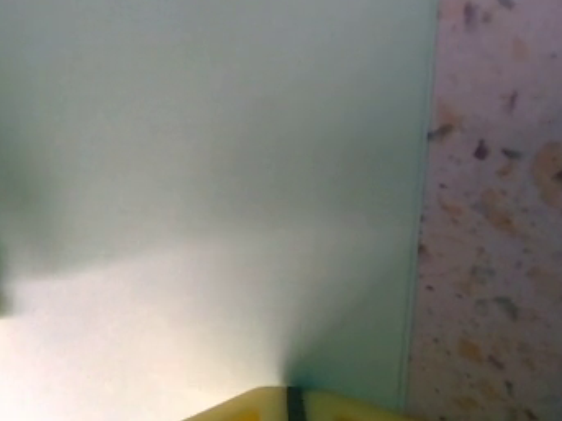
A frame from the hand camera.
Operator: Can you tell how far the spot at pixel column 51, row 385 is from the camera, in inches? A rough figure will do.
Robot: 6 in
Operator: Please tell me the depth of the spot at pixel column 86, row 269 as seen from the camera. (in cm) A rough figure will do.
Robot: 12 cm
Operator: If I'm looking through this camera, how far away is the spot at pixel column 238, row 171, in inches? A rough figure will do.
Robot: 3 in
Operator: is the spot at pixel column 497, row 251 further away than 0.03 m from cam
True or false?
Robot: true
